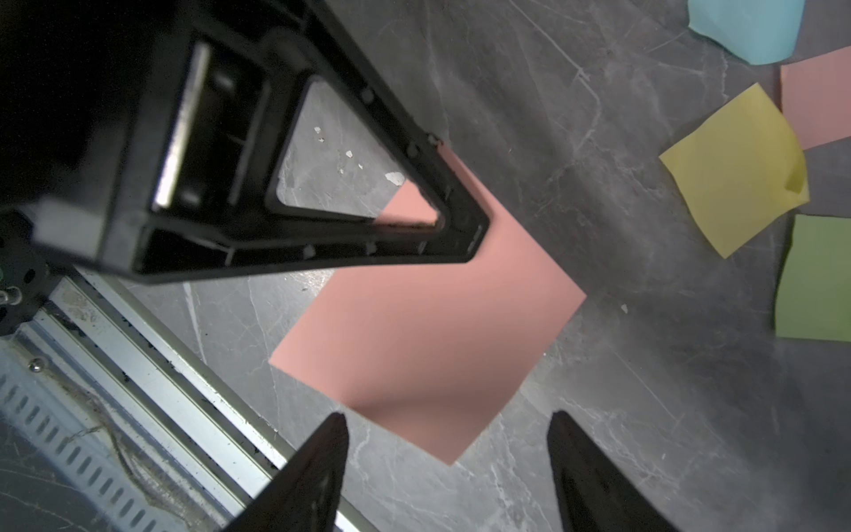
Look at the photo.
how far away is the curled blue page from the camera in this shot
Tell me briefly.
About 18.5 cm from the camera.
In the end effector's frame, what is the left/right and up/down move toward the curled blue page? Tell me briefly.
Just 19.6 cm to the right and 12.6 cm up.
